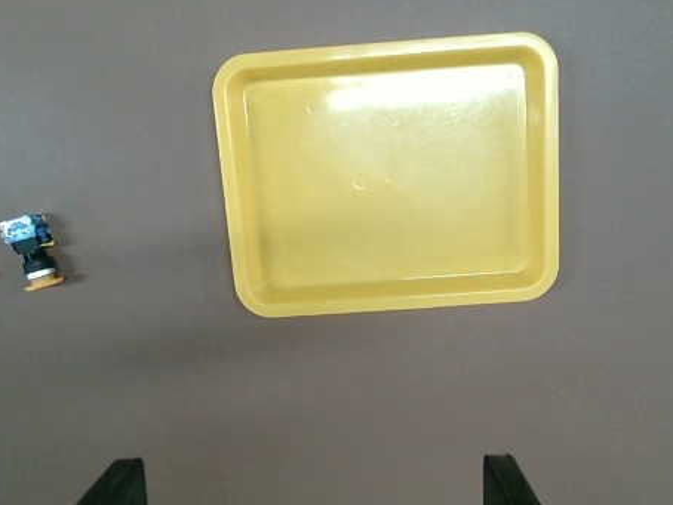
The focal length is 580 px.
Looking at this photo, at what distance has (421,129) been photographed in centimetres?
58.2

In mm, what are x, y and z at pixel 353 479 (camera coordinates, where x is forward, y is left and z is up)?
(657, -20, -262)

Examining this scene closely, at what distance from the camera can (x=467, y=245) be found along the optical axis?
60.2 cm

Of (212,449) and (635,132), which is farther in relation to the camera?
(212,449)

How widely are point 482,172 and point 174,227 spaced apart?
0.328 meters

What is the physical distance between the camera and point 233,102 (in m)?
0.573

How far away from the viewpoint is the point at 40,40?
1.924 feet

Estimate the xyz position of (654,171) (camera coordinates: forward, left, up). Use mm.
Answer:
(574, -325, 83)

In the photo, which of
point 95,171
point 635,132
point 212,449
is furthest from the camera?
point 212,449

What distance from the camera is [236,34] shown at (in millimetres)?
574

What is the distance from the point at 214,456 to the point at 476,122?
0.472 meters

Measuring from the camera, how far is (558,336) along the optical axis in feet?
2.010

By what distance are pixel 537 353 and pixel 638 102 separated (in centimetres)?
27.8

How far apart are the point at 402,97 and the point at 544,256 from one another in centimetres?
21.7

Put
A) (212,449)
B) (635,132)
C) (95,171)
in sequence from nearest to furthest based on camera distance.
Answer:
(635,132) < (95,171) < (212,449)

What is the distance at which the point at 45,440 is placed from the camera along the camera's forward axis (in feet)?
2.202

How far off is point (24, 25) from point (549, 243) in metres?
0.573

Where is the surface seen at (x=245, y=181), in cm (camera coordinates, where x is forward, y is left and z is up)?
(59.1, 9.3, 7.3)

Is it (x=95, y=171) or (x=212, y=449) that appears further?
(x=212, y=449)

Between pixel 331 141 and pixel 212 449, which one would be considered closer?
pixel 331 141

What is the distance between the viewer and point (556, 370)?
0.620 metres

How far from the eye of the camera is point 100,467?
0.673 meters

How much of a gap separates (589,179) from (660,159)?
7.4 cm
